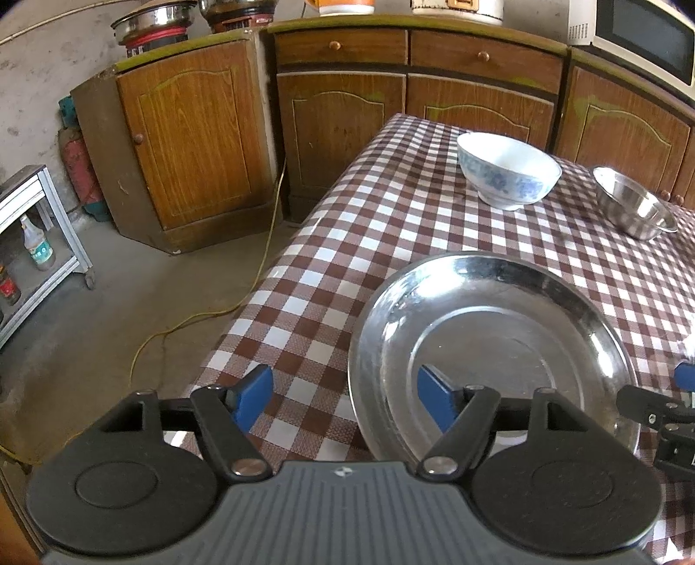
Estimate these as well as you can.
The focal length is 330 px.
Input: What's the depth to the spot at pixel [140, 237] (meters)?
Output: The camera is 1.050 m from the spot at pixel [140, 237].
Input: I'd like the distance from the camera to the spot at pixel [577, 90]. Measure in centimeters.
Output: Approximately 48.0 cm.
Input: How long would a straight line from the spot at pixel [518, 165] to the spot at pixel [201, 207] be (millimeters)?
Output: Around 910 mm, point to point.
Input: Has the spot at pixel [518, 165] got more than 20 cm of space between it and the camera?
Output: Yep
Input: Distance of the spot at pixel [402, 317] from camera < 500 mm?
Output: Yep
